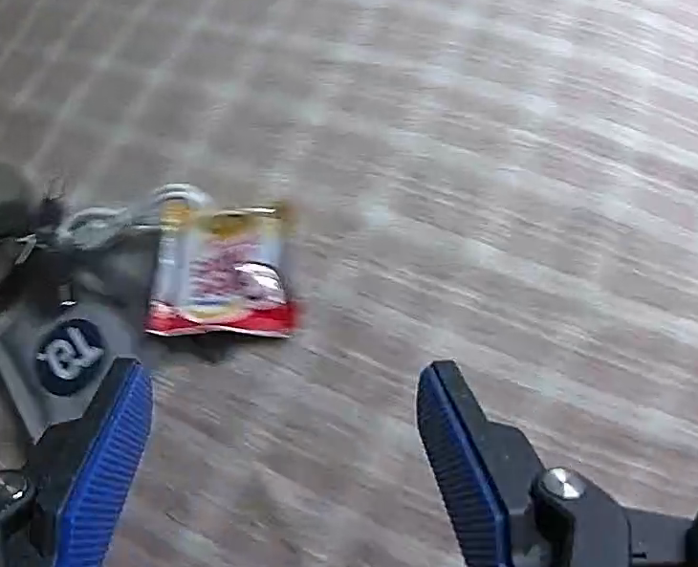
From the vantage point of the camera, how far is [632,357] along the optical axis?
0.217 m

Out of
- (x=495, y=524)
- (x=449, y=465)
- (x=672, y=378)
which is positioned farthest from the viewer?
(x=672, y=378)

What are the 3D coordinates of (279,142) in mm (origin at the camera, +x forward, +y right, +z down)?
(272, -32, -66)

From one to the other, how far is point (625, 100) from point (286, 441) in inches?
8.57

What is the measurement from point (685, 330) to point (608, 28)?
15.9 cm

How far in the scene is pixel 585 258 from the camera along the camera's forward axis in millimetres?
233

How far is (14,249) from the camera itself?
0.273 meters

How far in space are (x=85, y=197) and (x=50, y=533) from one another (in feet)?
0.806

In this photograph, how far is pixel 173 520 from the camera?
22.3cm

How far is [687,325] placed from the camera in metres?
0.217

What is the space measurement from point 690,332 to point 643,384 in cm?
3.1

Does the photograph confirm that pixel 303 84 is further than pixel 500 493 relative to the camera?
Yes

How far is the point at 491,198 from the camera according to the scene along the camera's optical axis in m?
0.247

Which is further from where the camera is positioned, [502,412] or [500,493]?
[502,412]

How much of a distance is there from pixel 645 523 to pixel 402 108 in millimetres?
227

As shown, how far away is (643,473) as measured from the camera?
0.202 meters

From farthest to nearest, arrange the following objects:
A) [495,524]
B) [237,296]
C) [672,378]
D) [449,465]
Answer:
[237,296]
[672,378]
[449,465]
[495,524]

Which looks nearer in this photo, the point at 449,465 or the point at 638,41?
the point at 449,465

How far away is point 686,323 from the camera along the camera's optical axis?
0.217 meters

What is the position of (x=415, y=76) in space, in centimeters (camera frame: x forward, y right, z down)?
(27.3, 3.4, -9.9)

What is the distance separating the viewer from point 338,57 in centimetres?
28.4

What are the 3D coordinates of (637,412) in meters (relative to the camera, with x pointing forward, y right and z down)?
(0.210, 0.115, 0.053)

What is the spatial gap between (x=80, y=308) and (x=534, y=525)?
238mm
